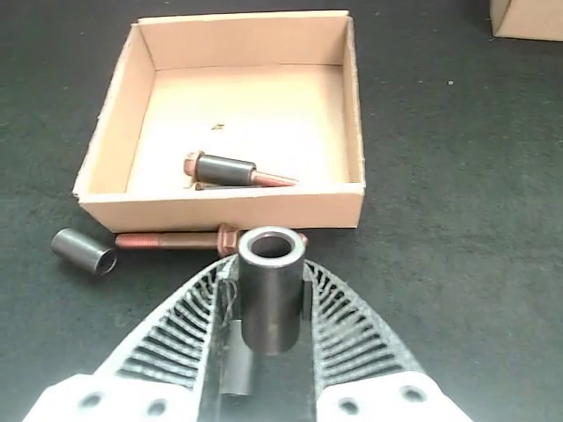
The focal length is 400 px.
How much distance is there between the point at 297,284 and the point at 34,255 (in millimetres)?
207

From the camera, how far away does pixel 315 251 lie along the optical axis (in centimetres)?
24.3

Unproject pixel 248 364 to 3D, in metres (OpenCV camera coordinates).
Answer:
(-0.014, 0.082, 0.205)

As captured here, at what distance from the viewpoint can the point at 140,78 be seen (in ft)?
0.972

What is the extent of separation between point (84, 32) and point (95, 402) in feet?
1.249

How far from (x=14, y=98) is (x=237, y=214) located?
0.238 metres

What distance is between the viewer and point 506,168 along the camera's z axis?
0.859ft

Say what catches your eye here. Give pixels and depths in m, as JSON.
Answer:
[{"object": "loose bolt", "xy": [168, 240], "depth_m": 0.237}, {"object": "dark sleeve", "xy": [271, 308], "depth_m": 0.117}]

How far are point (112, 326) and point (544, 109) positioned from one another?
0.320m

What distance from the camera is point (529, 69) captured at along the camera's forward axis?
30.7 cm

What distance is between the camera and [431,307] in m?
0.219

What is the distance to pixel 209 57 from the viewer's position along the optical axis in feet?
1.061

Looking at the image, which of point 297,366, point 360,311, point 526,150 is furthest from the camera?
point 526,150

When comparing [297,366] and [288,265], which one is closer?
[288,265]

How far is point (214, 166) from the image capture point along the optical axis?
0.250m

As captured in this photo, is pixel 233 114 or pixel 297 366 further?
pixel 233 114

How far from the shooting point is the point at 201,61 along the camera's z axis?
0.326m

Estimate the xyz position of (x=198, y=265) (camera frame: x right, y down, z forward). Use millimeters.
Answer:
(-47, 37, 241)
